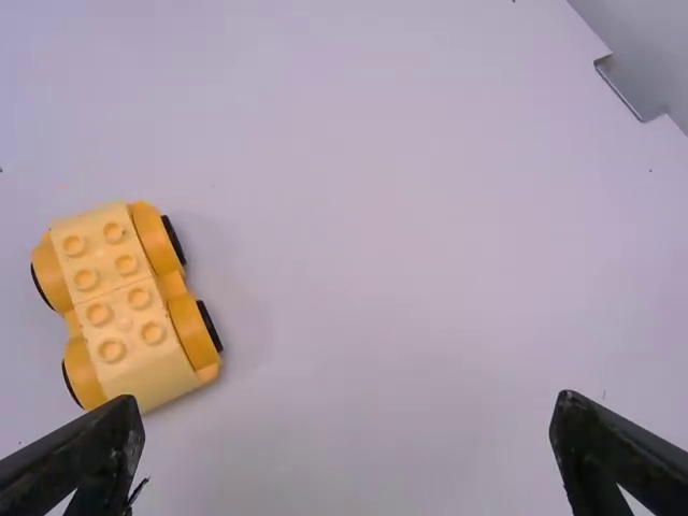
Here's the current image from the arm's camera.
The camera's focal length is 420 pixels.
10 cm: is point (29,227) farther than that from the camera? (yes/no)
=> yes
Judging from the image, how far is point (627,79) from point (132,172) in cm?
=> 38.2 cm
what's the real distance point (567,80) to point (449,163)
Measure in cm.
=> 14.1 cm
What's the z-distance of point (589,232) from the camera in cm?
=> 27.6 cm
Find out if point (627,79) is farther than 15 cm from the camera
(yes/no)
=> yes
